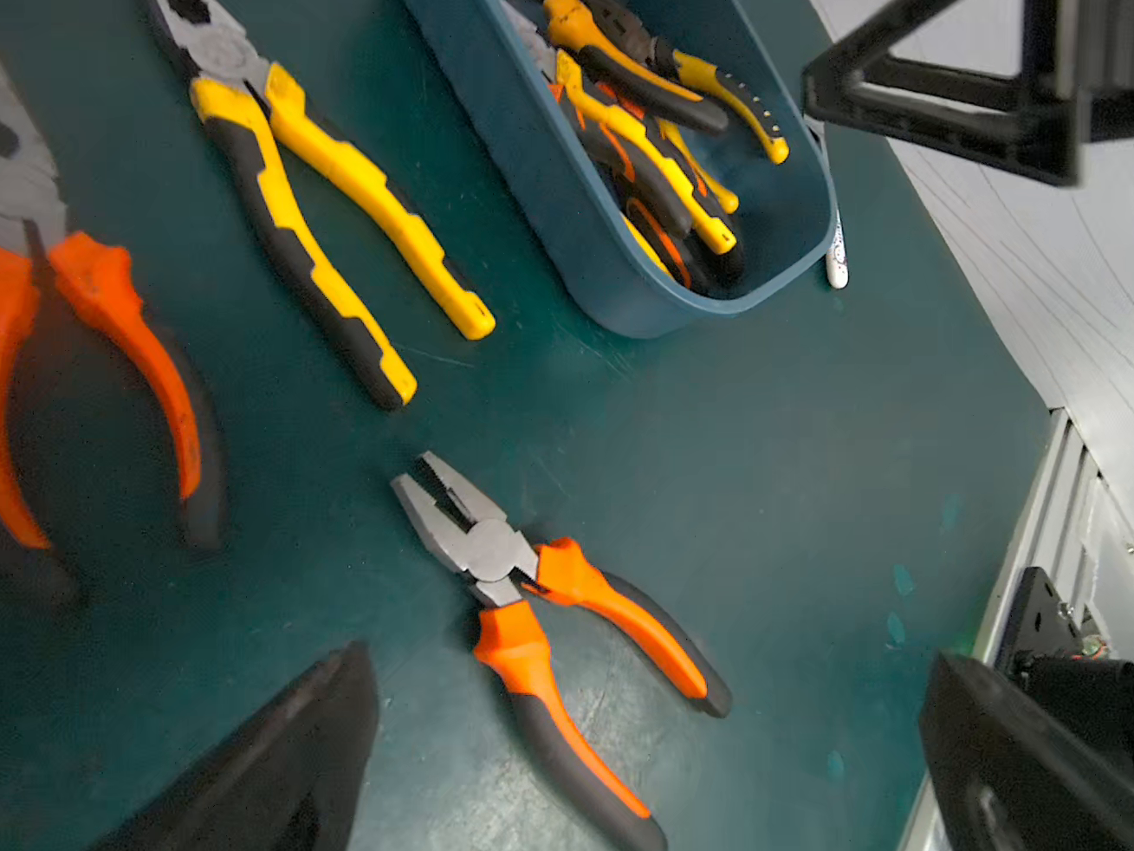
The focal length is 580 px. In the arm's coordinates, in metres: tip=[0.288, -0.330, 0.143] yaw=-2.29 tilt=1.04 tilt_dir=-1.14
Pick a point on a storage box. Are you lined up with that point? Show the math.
Storage box: at (513, 126)
Spot straight below the gripper: (422, 670)
Error right in the picture ≈ -0.005 m (measured in the arm's xy plane; from this camera angle, the point appears right of the landing spot)
Error up in the picture ≈ 0.191 m
Picture right, in the arm's axes = (cos(yaw), sin(yaw)) = (cos(-2.29), sin(-2.29)) = (-0.659, -0.752)
Picture up, in the arm's axes = (-sin(yaw), cos(yaw)) = (0.752, -0.659)
Move = error right × picture right + error up × picture up = -0.005 × (-0.659, -0.752) + 0.191 × (0.752, -0.659) = (0.147, -0.122) m
Target = tip + move = (0.288, -0.330) + (0.147, -0.122) = (0.435, -0.452) m
Distance to move = √(0.147² + (-0.122)²) = 0.191 m
Lined up (within 0.02 m)? 0.191 ≥ 0.02, so no
